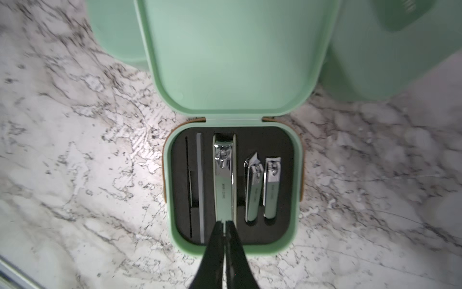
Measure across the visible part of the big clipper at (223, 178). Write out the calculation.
True size: about 1.9 cm
Edge pixels: (213, 178), (236, 178)
Size in pixels = 236 - 213 = 23 px
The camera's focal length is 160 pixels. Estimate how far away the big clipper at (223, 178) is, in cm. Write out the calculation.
Distance from the camera = focal length * true size / size in pixels = 160 * 1.9 / 23 = 13.2 cm
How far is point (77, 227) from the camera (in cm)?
15.3
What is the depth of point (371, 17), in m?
0.109
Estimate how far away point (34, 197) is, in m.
0.148
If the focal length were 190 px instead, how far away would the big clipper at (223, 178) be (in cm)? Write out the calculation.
Distance from the camera = focal length * true size / size in pixels = 190 * 1.9 / 23 = 15.7 cm
